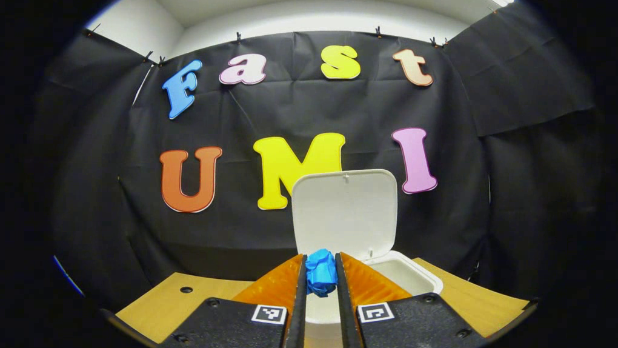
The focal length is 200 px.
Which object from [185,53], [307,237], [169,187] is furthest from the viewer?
[185,53]

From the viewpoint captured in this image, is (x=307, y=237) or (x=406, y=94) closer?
(x=307, y=237)

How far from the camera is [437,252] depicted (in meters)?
0.62

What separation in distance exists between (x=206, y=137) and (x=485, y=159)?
1.13m

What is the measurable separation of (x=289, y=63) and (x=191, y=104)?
1.523 feet

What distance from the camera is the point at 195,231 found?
0.58 m

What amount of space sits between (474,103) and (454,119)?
0.14 metres

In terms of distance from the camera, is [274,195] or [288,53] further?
[288,53]

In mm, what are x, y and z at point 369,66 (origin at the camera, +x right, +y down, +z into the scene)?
(278, -580, 753)

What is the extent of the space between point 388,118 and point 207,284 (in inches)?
39.81

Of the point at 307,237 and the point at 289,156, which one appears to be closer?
the point at 307,237

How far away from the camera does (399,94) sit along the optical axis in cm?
70.2

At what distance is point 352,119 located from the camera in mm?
713

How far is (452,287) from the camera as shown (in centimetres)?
37.1

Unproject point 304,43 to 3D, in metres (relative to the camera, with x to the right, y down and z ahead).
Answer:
(-0.036, -0.719, 0.741)

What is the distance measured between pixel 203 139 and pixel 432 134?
890 millimetres

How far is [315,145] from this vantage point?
676 mm

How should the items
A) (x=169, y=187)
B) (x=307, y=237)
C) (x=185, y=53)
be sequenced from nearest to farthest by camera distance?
(x=307, y=237)
(x=169, y=187)
(x=185, y=53)

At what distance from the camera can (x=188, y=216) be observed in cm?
58.6

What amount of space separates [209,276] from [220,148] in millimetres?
546

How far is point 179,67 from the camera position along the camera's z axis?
65.3 cm

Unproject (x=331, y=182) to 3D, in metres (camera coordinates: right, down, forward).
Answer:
(0.034, 0.015, 0.293)

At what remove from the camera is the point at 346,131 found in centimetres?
69.9
